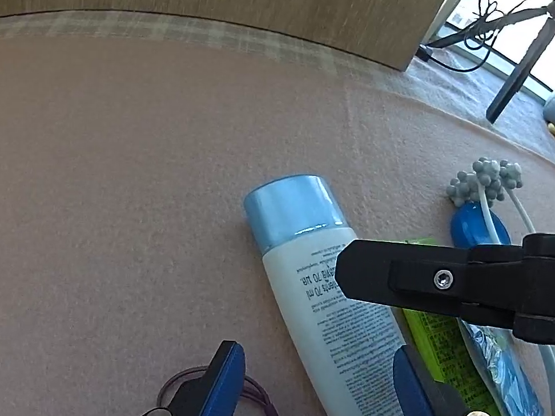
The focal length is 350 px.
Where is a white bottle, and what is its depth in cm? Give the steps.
Position in the image: (312, 324)
Endpoints: (297, 351), (391, 310)
Apparent size = sqrt((391 - 297)^2 + (351 - 310)^2) = 103 px
Real size: about 4.0 cm
Depth = focal length * real size / apparent size = 350 * 4.0 / 103 = 13.6 cm
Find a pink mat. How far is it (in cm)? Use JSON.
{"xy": [60, 210], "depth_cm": 12.5}
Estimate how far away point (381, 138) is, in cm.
22.9
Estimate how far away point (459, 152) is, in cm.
26.5
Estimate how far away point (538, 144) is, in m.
0.376
